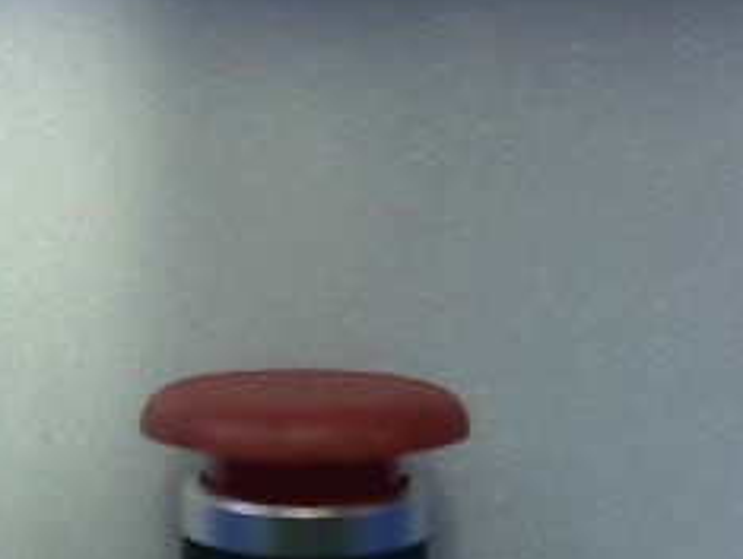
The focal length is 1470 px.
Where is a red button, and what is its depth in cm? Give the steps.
Pixel: (287, 436)
Edges: (150, 436), (465, 436)
Apparent size = 465 - 150 = 315 px
Physical size ≈ 3.6 cm
Distance from the camera = focal length · physical size / apparent size = 1470 · 3.6 / 315 = 16.8 cm
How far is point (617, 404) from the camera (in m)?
0.194
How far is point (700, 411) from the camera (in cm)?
19.4
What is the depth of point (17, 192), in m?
0.191
